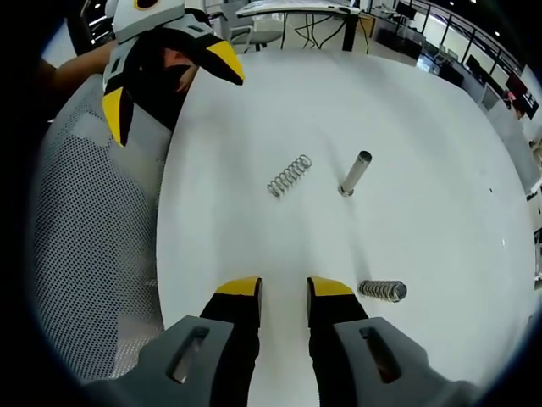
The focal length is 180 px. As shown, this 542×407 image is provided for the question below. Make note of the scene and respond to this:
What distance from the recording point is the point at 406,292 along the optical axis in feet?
0.262

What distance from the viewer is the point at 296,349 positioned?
113 mm

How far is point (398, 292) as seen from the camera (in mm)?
81

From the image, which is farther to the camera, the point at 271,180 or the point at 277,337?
the point at 271,180

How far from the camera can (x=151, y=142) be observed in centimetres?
19.5

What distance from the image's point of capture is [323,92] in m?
0.249

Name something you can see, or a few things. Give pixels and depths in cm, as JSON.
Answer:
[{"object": "spring-covered pin", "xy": [383, 291], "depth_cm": 9.6}]

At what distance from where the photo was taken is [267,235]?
0.159 m

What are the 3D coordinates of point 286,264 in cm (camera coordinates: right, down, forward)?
(0.8, 5.6, 14.7)

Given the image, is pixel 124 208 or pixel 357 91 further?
pixel 357 91

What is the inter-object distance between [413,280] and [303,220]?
0.136m

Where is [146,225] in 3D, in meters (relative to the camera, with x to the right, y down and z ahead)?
(-0.162, 0.033, 0.177)

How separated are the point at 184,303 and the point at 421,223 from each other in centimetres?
26.3

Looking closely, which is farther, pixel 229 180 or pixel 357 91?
pixel 357 91

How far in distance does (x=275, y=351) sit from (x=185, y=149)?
0.247m

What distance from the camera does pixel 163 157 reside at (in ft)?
0.702

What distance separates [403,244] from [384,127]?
17.0 cm

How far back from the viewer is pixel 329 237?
15.5 centimetres
